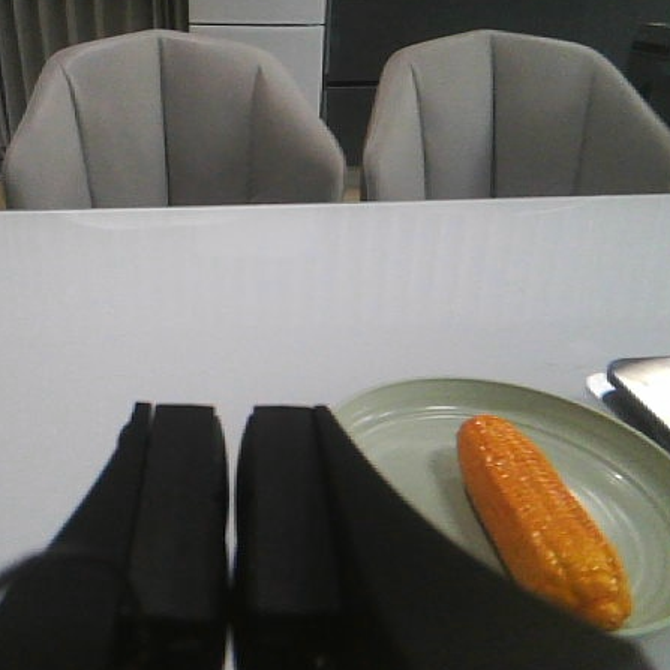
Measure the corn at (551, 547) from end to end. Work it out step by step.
Physical size ≈ 12.1 cm
Opposite edges: (462, 428), (613, 629)
Apparent size = √((613 - 462)² + (629 - 428)²) = 251 px
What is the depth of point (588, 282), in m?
0.68
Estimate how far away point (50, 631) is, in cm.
6.3
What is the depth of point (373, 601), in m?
0.07
